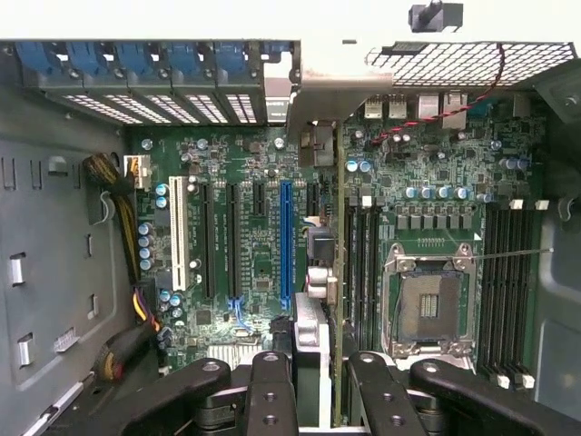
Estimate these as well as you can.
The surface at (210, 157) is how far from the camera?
About 27.4 centimeters

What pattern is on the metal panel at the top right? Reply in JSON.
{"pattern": "mesh of small holes"}

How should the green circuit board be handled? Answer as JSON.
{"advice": "Hold it by the edges and ground yourself first to avoid static damage"}

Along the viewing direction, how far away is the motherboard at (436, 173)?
About 28.1 centimeters

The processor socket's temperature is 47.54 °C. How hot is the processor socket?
47.54 °C

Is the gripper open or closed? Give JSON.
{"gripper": "open"}

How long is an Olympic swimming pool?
50 metres

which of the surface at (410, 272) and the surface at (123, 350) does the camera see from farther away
The surface at (410, 272)

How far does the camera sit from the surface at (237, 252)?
About 28.0 centimeters

